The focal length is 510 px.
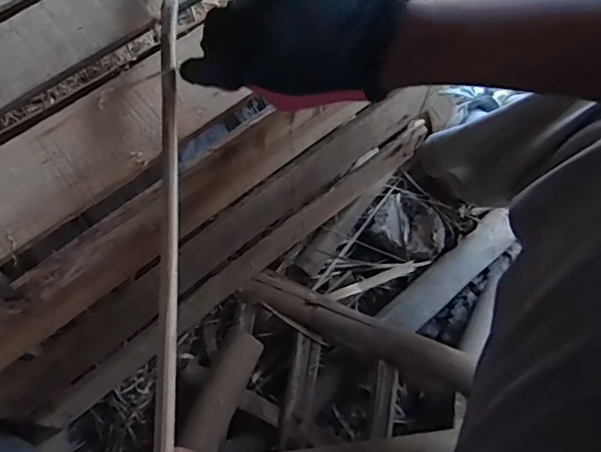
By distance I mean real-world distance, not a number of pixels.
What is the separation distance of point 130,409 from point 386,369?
1.083 feet

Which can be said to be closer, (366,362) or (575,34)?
(575,34)

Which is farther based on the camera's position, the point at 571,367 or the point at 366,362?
the point at 366,362

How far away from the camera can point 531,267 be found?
16.96 inches

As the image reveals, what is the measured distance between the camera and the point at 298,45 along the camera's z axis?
311 mm

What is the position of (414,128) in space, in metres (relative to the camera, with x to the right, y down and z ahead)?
(0.150, -0.135, 0.700)

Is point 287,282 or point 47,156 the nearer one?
point 47,156

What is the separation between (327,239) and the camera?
771mm

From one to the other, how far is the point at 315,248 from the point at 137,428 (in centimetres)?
33.5

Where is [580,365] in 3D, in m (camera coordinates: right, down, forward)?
(0.190, 0.093, 0.390)

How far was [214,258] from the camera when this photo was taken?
21.92 inches

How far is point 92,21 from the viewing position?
1.390 ft

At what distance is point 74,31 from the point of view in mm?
418

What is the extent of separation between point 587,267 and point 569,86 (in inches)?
4.98

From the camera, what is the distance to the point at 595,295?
378 mm

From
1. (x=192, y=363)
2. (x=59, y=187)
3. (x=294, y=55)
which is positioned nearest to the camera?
(x=294, y=55)

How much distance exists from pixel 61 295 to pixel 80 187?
8.8 cm

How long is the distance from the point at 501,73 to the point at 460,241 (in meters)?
0.484

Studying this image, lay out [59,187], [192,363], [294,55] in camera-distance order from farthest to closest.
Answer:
[192,363]
[59,187]
[294,55]

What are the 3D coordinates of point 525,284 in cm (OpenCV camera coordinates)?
(17.5, 4.3, 43.6)

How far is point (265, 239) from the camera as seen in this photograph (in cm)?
64.0

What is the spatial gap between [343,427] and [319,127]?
0.433 meters

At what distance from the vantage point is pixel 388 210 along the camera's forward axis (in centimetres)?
79.2
